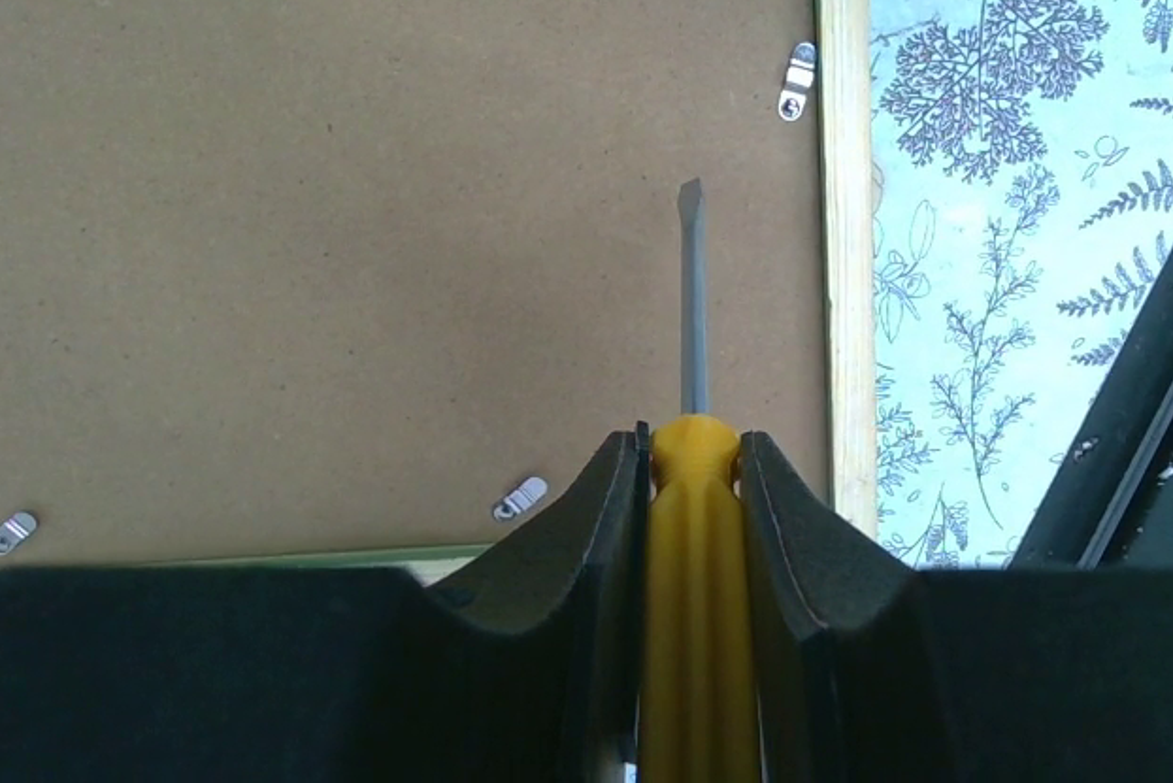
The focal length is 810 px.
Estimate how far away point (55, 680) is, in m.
0.031
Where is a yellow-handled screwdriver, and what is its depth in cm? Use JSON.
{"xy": [696, 697], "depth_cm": 9.8}
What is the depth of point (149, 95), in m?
0.251
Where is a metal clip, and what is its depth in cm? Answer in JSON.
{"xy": [802, 61], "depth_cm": 25.5}
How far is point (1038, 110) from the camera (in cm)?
27.1
